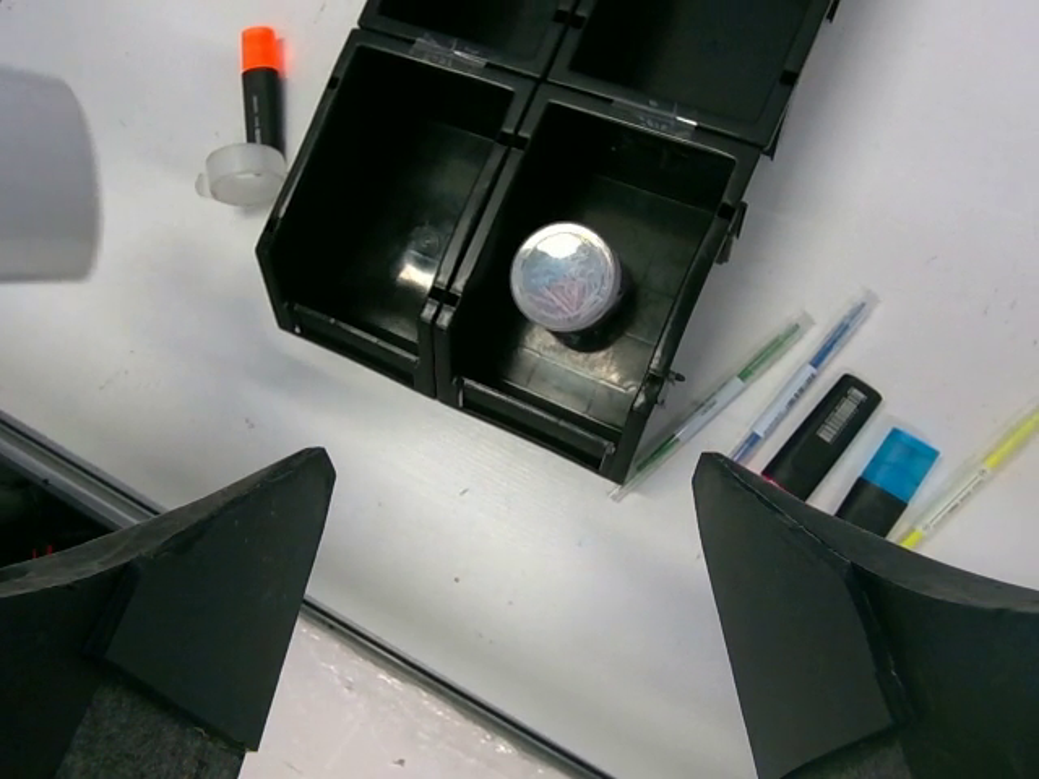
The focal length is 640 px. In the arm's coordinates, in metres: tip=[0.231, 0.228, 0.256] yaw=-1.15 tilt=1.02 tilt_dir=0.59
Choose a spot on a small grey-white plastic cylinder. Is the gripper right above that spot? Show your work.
Small grey-white plastic cylinder: pixel (49, 174)
Where the gripper would land: (622, 468)
Offset right in the image ~ -0.188 m
Offset up in the image ~ 0.107 m
Image right, in the arm's axes = (cos(yaw), sin(yaw)) = (cos(-1.15), sin(-1.15)) = (0.408, -0.913)
Image up, in the arm's axes = (-sin(yaw), cos(yaw)) = (0.913, 0.408)
Move = offset right * image right + offset up * image up = -0.188 * (0.408, -0.913) + 0.107 * (0.913, 0.408) = (0.021, 0.215) m
New position = tip + move = (0.231, 0.228) + (0.021, 0.215) = (0.252, 0.443) m
Length of the move = sqrt(0.021**2 + 0.215**2) = 0.216 m
Lined up (within 0.02 m)? 0.216 >= 0.02, so no
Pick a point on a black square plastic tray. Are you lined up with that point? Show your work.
Black square plastic tray: pixel (401, 154)
Where the gripper would land: (622, 468)
Offset right in the image ~ -0.148 m
Offset up in the image ~ 0.208 m
Image right, in the arm's axes = (cos(yaw), sin(yaw)) = (cos(-1.15), sin(-1.15)) = (0.408, -0.913)
Image up, in the arm's axes = (-sin(yaw), cos(yaw)) = (0.913, 0.408)
Move = offset right * image right + offset up * image up = -0.148 * (0.408, -0.913) + 0.208 * (0.913, 0.408) = (0.130, 0.220) m
New position = tip + move = (0.231, 0.228) + (0.130, 0.220) = (0.361, 0.448) m
Length of the move = sqrt(0.130**2 + 0.220**2) = 0.256 m
Lined up (within 0.02 m)? 0.256 >= 0.02, so no
